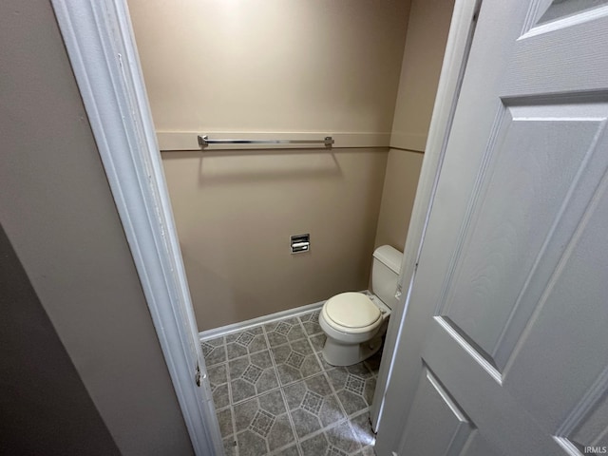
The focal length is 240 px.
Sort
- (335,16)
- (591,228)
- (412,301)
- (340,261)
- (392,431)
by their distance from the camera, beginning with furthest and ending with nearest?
(340,261) > (335,16) > (392,431) > (412,301) > (591,228)

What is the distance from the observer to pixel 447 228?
0.63 metres

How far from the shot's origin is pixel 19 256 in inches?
13.0

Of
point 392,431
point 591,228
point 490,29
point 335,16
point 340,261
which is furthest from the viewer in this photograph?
point 340,261

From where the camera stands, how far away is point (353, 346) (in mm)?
1474

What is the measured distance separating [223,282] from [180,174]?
74 centimetres

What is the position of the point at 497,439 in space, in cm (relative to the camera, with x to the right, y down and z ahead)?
(45, 49, 55)

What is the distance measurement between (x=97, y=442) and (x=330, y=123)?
1546mm

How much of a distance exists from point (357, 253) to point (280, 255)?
0.63m

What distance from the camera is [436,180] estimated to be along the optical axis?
0.71m

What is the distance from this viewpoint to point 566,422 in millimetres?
426

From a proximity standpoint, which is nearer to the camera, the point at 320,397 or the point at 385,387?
the point at 385,387

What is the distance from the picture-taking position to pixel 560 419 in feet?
1.42

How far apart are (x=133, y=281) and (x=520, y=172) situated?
0.79 metres

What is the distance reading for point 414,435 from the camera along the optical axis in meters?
0.84

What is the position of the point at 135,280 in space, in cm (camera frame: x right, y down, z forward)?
(-33, 10, 47)

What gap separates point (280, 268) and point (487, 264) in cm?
134

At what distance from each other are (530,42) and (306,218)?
128cm

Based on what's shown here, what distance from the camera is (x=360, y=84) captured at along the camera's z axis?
4.62ft

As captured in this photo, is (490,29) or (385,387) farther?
(385,387)

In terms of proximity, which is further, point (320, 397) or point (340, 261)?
point (340, 261)

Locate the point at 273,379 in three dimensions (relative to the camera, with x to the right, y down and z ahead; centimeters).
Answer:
(-19, 93, 145)

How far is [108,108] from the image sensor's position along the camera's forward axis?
1.14ft
